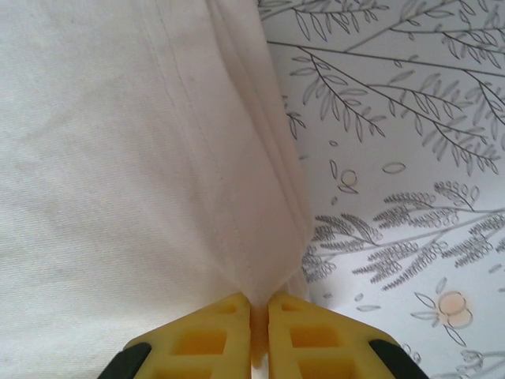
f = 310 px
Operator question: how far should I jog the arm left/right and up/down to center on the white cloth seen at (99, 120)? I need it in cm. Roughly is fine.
5cm left, 5cm up
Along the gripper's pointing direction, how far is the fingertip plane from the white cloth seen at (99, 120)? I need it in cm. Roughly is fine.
2cm
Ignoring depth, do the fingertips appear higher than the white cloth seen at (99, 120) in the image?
no
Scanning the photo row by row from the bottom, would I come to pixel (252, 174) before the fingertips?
no
